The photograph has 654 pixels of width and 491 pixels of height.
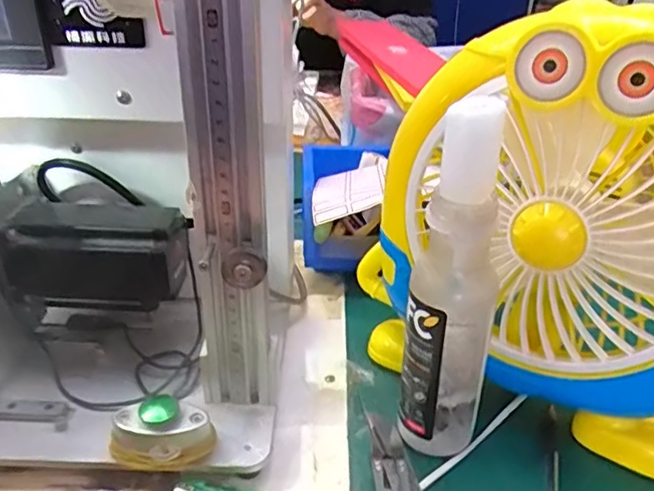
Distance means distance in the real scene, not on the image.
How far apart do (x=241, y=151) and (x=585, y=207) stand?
0.738 ft

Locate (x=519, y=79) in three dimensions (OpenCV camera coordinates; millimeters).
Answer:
(108, -93, 332)

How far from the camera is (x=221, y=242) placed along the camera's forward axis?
33.7cm

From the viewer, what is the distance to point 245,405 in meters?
0.40

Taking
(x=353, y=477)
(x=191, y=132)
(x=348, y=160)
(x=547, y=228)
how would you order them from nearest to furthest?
(x=191, y=132)
(x=547, y=228)
(x=353, y=477)
(x=348, y=160)

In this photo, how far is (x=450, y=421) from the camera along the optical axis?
381mm

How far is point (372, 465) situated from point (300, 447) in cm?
5.1

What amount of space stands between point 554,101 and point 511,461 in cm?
23.2

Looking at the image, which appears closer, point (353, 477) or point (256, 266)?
point (256, 266)

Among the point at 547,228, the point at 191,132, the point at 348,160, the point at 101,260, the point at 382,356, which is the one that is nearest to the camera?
the point at 191,132

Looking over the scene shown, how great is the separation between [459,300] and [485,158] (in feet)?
0.27

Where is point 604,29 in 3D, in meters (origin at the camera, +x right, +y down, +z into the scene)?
(0.146, -0.113, 0.310)

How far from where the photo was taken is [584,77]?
1.035 ft

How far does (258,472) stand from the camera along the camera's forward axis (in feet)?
1.22

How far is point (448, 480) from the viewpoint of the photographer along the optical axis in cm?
38.0

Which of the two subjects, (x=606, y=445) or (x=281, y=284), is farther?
(x=281, y=284)

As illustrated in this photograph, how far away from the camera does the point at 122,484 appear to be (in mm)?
365

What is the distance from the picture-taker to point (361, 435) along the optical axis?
0.41 meters

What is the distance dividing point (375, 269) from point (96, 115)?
0.758 ft

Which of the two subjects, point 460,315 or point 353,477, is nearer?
point 460,315

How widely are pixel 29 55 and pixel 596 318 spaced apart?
1.260 ft

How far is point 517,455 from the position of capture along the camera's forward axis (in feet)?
1.30

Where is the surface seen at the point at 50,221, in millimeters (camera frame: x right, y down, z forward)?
(-192, -17, 409)
